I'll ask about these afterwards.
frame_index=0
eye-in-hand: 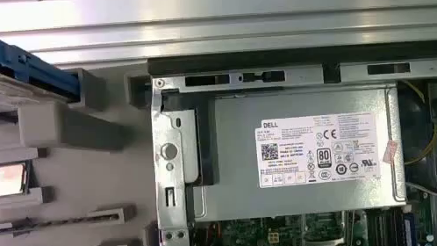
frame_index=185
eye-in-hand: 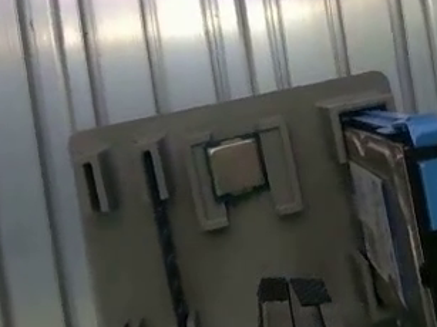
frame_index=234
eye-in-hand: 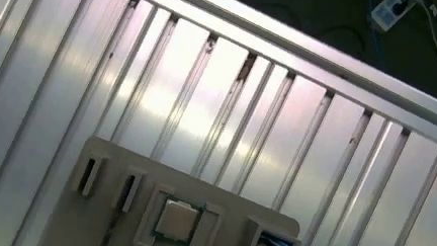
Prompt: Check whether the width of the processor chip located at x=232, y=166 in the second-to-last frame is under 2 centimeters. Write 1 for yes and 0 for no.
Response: 0

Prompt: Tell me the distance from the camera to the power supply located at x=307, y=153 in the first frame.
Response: 22.0 centimeters

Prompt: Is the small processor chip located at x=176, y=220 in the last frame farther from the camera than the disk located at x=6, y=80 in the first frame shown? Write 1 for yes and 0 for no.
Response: 1

